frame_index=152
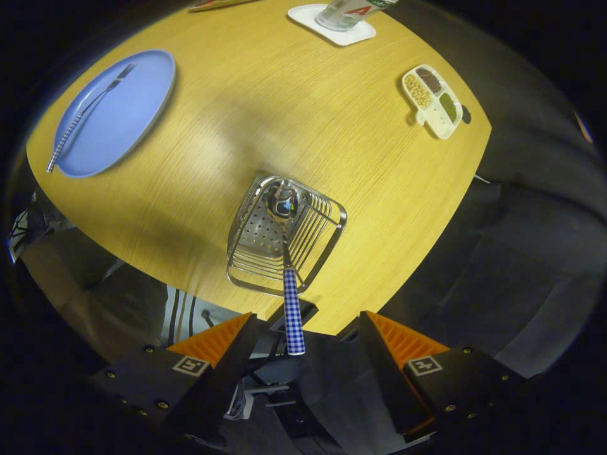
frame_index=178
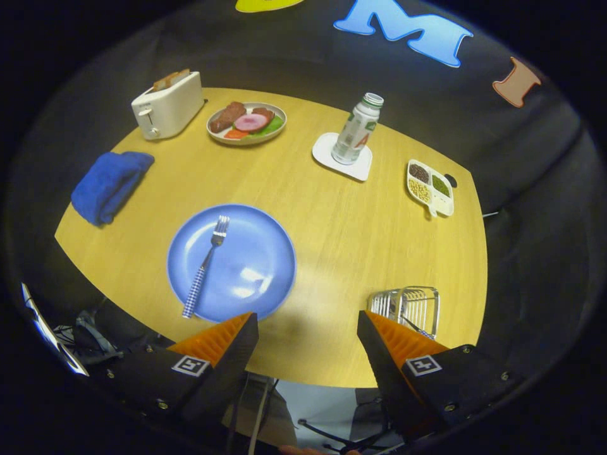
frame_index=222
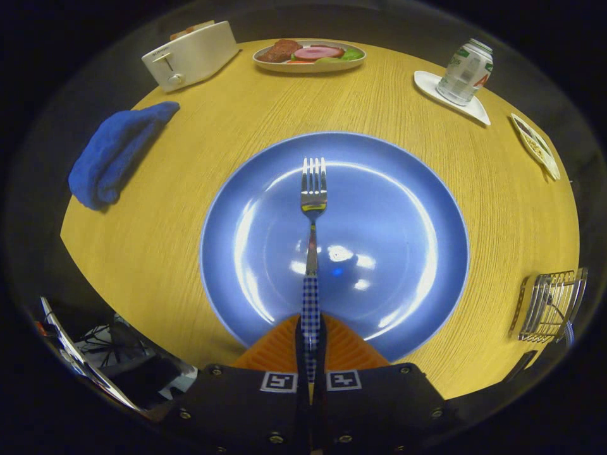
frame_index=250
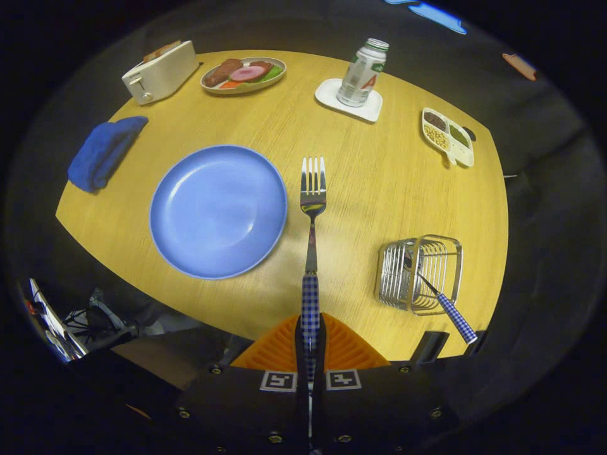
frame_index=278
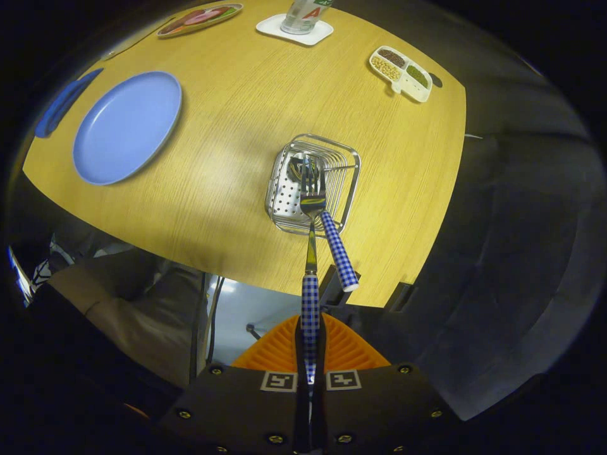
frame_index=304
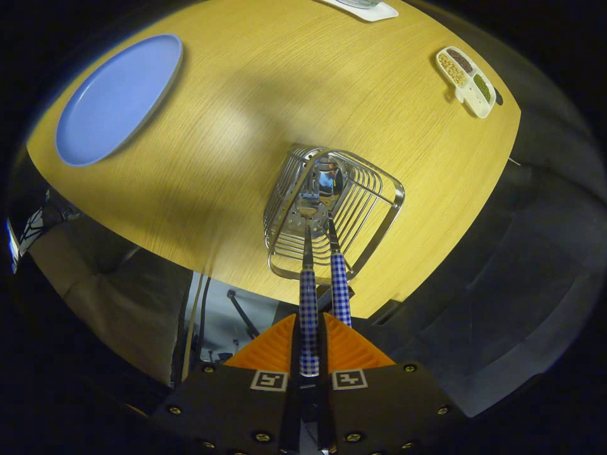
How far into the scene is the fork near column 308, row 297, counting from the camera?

It's roughly 128 millimeters from the lens.

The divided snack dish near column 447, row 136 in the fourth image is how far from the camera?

About 326 millimeters.

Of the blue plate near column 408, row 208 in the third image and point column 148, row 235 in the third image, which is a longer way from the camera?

Point column 148, row 235 in the third image is more distant.

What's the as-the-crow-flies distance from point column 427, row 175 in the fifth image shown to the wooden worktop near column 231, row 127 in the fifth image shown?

Best guess: 362 millimeters.

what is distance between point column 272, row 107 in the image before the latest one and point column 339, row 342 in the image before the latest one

About 319 millimeters, straight-line.

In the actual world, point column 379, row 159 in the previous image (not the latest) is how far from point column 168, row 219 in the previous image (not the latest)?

342 millimeters or so.

